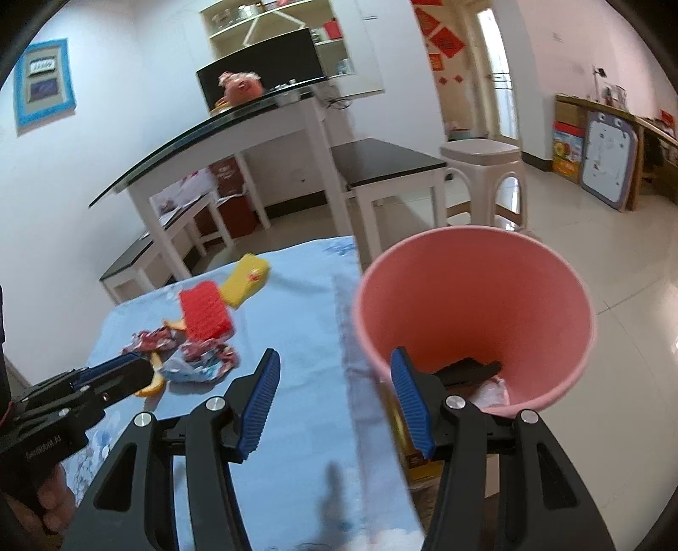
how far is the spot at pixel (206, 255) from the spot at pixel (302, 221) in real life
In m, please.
0.782 m.
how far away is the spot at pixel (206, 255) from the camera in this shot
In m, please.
1.797 m.
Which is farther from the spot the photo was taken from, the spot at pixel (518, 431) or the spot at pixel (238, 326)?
The spot at pixel (238, 326).
